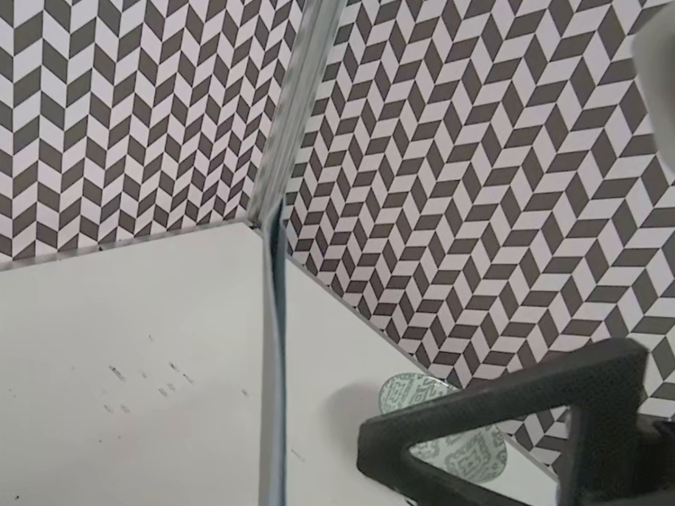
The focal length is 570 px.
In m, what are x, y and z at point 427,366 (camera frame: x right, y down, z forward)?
(0.109, 0.137, 0.728)

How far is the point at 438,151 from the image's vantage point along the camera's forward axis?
2.235 feet

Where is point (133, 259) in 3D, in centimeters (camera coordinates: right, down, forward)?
(-22.6, 0.8, 61.5)

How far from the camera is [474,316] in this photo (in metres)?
0.685

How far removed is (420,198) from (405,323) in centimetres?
14.4

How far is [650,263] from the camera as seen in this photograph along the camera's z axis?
58.2 centimetres

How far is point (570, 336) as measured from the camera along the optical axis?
62.8 centimetres

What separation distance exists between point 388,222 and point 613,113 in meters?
0.243

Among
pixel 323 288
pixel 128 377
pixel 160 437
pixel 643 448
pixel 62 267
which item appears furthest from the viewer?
pixel 323 288

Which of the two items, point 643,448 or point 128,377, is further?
point 128,377

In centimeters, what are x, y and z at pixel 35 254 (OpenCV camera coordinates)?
(-31.6, 0.1, 56.3)

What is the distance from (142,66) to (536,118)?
38.4 centimetres

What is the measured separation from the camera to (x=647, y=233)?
582 millimetres

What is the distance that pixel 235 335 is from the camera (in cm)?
57.8

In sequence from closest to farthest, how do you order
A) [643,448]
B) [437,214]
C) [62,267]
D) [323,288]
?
[643,448] → [62,267] → [437,214] → [323,288]

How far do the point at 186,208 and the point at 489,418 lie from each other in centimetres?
60.7

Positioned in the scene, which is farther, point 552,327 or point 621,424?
point 552,327

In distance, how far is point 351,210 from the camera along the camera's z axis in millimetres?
756

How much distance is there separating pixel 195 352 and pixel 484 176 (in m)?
0.350

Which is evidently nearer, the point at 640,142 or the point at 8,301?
the point at 8,301

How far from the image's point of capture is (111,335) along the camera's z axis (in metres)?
0.498

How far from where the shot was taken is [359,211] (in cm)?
74.7

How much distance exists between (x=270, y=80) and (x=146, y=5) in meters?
0.210
